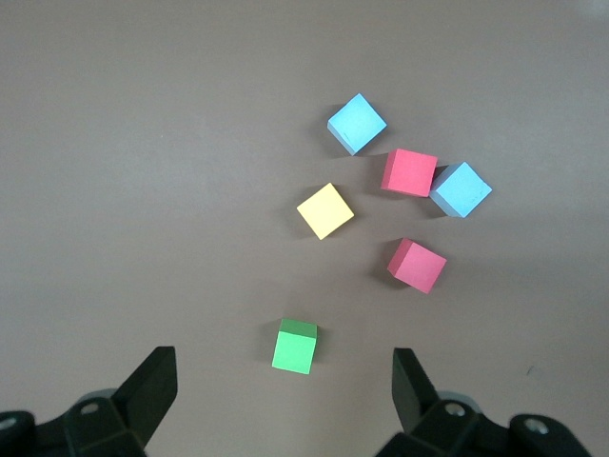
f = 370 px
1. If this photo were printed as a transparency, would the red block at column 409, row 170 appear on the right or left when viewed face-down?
left
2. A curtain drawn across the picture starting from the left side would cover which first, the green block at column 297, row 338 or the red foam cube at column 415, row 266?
the green block
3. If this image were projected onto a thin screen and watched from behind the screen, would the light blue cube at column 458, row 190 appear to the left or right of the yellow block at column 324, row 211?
left
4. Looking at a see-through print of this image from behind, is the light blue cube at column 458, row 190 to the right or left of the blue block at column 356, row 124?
left
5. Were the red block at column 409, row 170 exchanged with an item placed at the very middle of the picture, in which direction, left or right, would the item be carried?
right
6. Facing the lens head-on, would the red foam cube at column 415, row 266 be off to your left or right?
left
